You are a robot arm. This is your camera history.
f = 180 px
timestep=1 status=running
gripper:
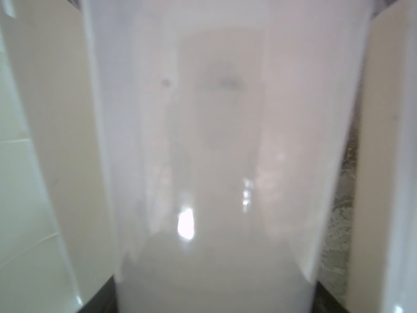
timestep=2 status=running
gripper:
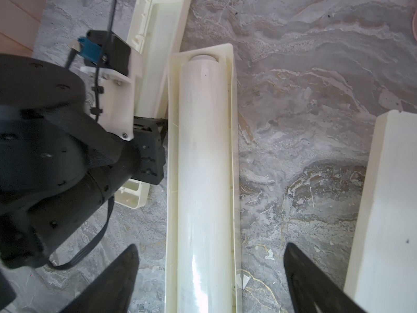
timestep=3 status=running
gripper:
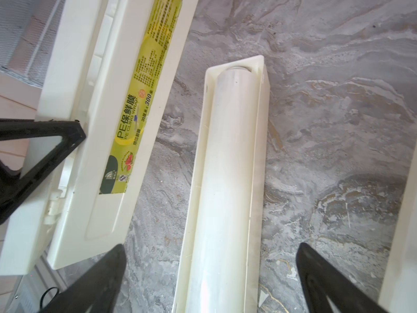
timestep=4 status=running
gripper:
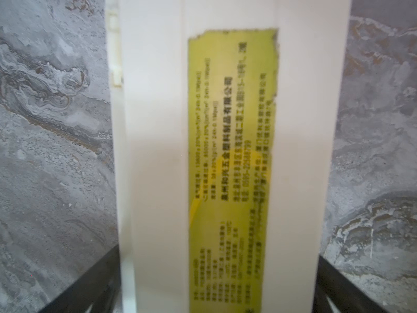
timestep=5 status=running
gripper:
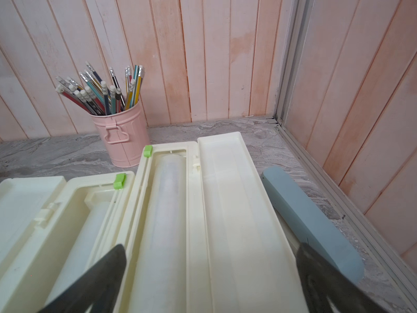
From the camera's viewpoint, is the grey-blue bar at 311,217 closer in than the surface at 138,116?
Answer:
yes
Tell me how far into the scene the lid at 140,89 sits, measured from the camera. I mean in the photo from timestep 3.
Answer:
16.3 cm
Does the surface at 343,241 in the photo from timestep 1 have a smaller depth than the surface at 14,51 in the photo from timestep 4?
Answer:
yes
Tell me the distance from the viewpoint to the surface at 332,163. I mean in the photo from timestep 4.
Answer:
14.8 cm
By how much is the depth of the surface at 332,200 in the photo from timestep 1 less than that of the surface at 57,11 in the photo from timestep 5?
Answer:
25.1 cm
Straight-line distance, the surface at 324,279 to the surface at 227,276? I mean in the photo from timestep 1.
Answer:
13.3 cm
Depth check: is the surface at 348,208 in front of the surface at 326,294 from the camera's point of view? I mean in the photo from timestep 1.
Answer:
no
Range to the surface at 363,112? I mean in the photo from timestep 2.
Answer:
22.7 cm
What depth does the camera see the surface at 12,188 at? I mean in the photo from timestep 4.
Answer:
19.5 cm
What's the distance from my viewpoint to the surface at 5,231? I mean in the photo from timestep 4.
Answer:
20.5 cm
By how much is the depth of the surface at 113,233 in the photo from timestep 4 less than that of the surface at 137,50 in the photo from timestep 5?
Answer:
25.1 cm
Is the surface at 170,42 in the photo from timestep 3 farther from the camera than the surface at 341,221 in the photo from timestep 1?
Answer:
yes
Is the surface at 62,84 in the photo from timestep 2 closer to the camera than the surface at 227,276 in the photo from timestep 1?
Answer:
no
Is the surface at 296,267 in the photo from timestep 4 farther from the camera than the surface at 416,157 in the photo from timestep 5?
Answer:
no
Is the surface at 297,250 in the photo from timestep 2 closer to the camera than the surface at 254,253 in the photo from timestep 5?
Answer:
yes
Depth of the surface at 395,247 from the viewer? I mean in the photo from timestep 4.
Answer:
15.1 cm
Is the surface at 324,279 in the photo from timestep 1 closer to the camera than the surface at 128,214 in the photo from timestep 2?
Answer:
yes
